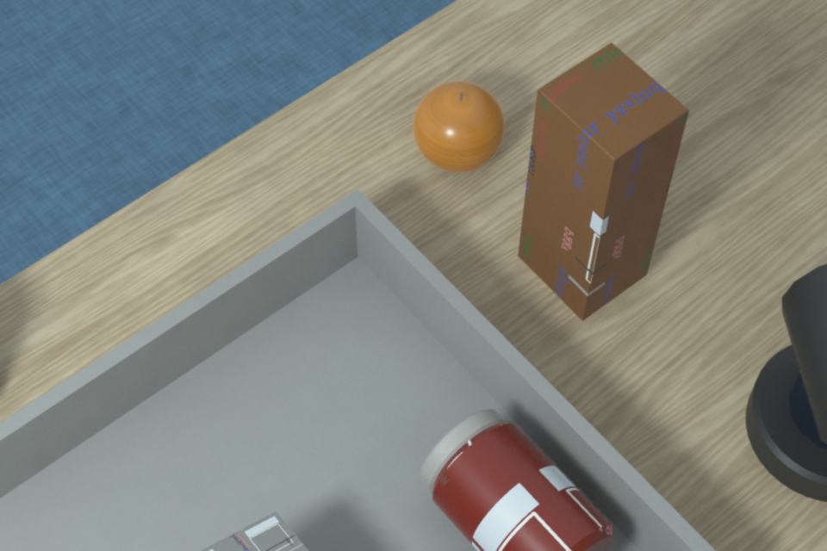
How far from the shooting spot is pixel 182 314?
110.4cm

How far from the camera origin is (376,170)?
4.165 feet

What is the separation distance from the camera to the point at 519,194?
4.124ft

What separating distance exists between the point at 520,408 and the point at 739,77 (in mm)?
407

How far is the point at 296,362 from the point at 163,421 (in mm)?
112

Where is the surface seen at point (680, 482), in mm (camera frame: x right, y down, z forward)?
(201, 155, 1115)

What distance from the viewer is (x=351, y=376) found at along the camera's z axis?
115.8 centimetres

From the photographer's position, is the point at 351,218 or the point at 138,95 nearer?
the point at 351,218

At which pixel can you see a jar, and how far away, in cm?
(509, 491), 102.0 cm

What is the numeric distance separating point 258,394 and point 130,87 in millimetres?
1297

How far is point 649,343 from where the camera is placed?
117.9 cm

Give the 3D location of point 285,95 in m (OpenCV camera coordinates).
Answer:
(-0.201, -0.284, 2.337)

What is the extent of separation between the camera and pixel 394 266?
1.163 metres

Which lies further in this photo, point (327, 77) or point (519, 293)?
point (327, 77)

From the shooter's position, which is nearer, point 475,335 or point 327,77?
point 475,335

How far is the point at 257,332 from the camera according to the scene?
3.869ft

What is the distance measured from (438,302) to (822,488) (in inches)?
12.33

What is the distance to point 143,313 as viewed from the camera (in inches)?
46.91
